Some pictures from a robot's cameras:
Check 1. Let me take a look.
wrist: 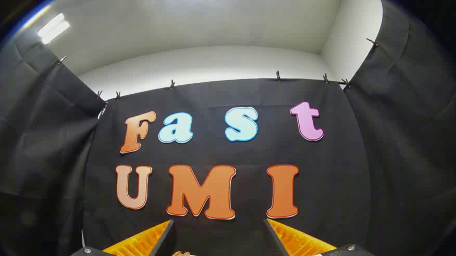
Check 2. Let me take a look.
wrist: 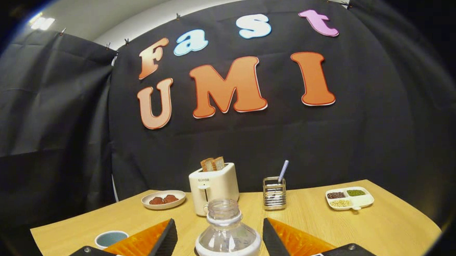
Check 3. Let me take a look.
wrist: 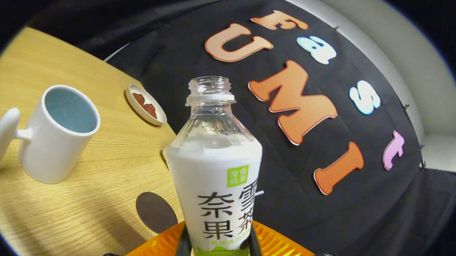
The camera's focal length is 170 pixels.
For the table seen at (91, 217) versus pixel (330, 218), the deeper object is pixel (330, 218).
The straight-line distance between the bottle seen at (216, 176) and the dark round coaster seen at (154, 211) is 252 millimeters.
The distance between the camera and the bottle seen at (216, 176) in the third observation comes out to 79 millimeters.
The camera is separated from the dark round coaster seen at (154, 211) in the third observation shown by 247 millimeters.
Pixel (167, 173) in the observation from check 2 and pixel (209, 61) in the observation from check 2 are 657 millimeters apart.
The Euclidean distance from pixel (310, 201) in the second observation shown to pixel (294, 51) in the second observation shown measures 672 millimeters.
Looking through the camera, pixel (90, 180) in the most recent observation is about 182 millimeters away.
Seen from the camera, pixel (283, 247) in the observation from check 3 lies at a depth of 78 millimeters.
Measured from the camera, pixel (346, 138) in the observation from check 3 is 601 millimeters away.
